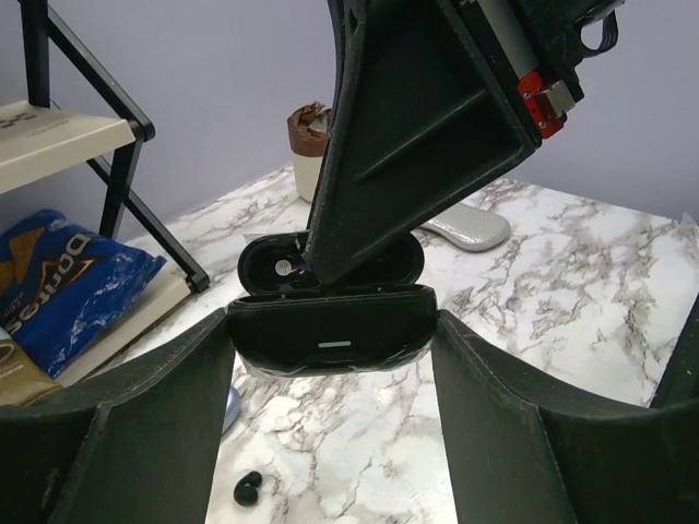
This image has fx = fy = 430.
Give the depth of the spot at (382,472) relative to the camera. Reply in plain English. From where the picture was taken, the spot at (382,472) is about 13.8 inches away.
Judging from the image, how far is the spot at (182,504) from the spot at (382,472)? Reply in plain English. The 3D distance between the spot at (182,504) and the spot at (382,472) comes to 11.2 inches.
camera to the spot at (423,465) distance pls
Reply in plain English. The z-distance from the camera to the spot at (423,465) is 13.8 inches.
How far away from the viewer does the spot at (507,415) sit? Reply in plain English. The spot at (507,415) lies at roughly 3.0 inches from the camera.
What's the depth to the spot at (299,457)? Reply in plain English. The estimated depth of the spot at (299,457) from the camera is 14.4 inches.
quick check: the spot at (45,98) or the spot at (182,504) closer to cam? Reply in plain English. Comparing the spot at (45,98) and the spot at (182,504), the smaller distance from the camera belongs to the spot at (182,504).
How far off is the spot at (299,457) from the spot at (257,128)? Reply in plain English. Between the spot at (257,128) and the spot at (299,457), the distance is 24.8 inches.
